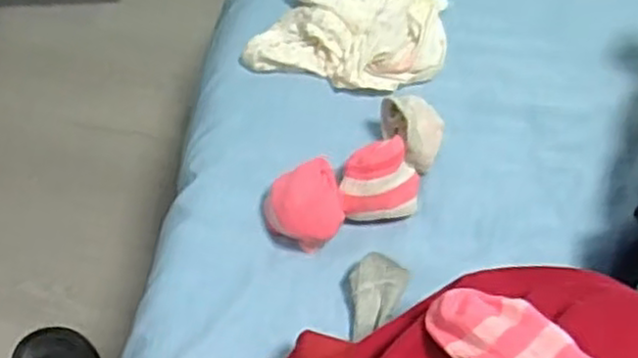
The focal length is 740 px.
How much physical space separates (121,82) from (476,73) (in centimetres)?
69.2

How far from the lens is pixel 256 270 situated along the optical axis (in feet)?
2.08

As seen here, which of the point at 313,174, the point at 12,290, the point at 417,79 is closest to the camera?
the point at 313,174

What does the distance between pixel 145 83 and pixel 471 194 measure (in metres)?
0.72

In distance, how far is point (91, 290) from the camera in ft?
3.50

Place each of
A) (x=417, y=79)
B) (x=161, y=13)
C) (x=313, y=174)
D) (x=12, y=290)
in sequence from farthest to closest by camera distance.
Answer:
(x=161, y=13), (x=12, y=290), (x=417, y=79), (x=313, y=174)

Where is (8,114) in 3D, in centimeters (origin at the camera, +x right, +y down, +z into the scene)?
(-49.9, -10.3, 117.7)

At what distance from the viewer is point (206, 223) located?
65.6 cm

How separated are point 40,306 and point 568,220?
2.476ft

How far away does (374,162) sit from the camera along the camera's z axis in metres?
0.61

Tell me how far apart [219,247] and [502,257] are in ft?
0.80

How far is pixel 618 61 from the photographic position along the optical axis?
0.73m

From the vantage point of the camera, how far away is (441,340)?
0.46m

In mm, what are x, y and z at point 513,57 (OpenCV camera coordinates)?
(190, -119, 730)

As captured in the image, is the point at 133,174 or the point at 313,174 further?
the point at 133,174

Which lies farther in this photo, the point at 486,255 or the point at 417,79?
the point at 417,79

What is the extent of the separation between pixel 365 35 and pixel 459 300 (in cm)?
32.2

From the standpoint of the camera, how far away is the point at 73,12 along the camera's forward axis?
128.5cm

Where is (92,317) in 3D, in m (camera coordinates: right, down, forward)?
(-0.325, 0.199, 1.047)

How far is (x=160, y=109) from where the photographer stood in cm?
119.5

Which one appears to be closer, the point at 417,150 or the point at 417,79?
the point at 417,150

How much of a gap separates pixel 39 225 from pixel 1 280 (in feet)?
0.32

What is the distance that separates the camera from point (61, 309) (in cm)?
105.1
